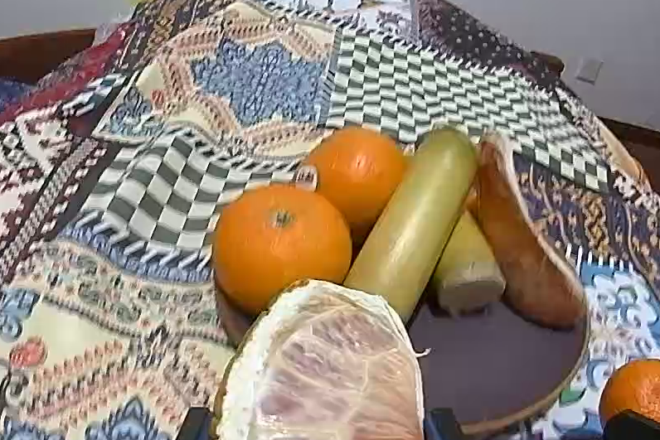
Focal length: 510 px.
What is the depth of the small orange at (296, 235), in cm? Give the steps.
Physical size ~ 6.1 cm
Edges: (213, 267), (343, 218)
Size in the image = sqrt((343 - 213)**2 + (267 - 218)**2) = 139 px
Distance = focal length * physical size / size in the image = 510 * 6.1 / 139 = 22.4 cm
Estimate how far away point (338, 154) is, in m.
0.249
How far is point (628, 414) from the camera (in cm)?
14.7
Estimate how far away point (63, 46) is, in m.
0.695
